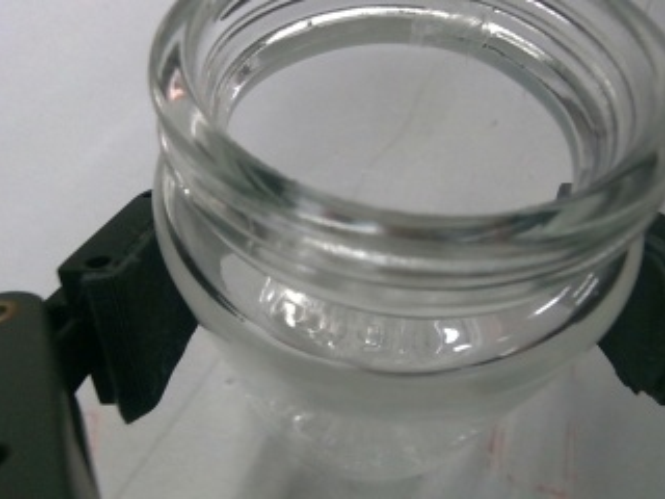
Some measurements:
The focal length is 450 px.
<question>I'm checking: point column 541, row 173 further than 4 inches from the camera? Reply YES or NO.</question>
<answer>YES.</answer>
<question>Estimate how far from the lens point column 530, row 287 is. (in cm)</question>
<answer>Approx. 7.8 centimetres.</answer>
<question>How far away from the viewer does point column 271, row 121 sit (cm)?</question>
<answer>Approx. 21.5 centimetres.</answer>
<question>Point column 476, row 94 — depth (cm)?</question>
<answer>Approx. 22.4 centimetres.</answer>
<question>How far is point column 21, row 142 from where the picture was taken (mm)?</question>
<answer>Approx. 223 millimetres.</answer>
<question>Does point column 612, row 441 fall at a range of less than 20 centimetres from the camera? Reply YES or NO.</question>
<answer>YES.</answer>
